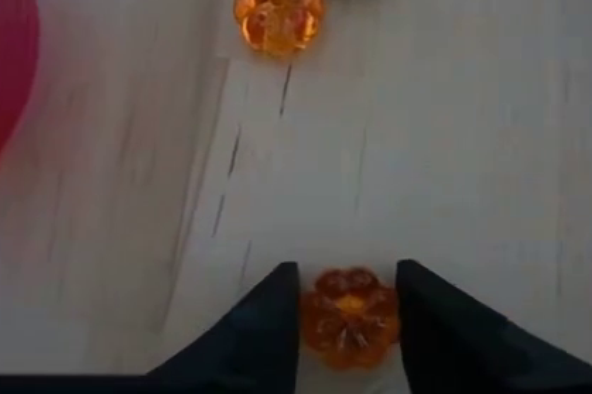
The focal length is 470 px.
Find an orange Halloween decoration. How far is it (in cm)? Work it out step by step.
Location: (349, 307)
Edges: (347, 271), (352, 366)
Size in the image = sqrt((352 - 347)^2 + (366 - 271)^2) = 95 px
Actual size: about 2.1 cm
Distance = focal length * actual size / size in the image = 470 * 2.1 / 95 = 10.4 cm
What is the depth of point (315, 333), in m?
0.101
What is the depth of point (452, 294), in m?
0.087
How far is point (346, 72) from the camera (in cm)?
11.9
